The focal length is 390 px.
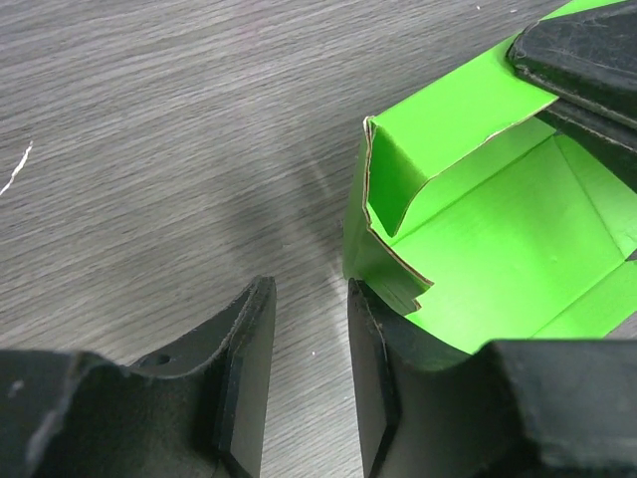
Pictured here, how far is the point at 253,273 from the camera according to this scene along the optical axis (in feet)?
0.572

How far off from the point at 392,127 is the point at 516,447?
82mm

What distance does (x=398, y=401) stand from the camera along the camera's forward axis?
0.061 metres

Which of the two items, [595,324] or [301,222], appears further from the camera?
[595,324]

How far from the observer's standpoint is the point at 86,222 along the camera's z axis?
161 millimetres

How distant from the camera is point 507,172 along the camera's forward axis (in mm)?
198

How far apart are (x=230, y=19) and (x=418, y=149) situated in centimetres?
13.2

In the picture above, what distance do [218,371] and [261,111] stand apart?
0.459 feet

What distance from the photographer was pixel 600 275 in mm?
207

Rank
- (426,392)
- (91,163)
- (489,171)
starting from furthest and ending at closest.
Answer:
(489,171)
(91,163)
(426,392)

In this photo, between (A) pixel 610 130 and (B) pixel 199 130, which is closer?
(A) pixel 610 130

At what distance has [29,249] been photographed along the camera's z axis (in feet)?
0.513

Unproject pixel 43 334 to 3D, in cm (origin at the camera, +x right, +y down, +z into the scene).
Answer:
(-11.1, 3.7, 15.5)

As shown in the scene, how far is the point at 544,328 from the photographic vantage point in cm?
19.8

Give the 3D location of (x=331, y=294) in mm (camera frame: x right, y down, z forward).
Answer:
(6, 25, 181)

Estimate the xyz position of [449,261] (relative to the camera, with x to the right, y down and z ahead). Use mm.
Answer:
(63, 10, 190)

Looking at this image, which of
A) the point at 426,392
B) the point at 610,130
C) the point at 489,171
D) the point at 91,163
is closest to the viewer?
the point at 426,392

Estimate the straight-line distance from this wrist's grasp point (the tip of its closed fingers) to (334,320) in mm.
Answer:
38

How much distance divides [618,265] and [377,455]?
19.7cm

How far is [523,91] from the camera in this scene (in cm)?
10.1

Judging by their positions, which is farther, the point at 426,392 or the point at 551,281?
the point at 551,281

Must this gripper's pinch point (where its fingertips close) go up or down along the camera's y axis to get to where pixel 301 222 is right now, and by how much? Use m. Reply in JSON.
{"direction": "up", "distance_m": 0.027}

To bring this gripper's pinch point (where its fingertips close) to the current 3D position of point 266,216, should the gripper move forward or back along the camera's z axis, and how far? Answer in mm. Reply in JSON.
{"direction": "forward", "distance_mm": 28}

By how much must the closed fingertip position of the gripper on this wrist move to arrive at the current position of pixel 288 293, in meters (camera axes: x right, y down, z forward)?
(-0.011, 0.005, 0.028)

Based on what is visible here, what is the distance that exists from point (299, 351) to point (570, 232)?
15.5 centimetres

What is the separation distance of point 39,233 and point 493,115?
0.171 metres

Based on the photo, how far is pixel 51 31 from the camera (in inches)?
6.43
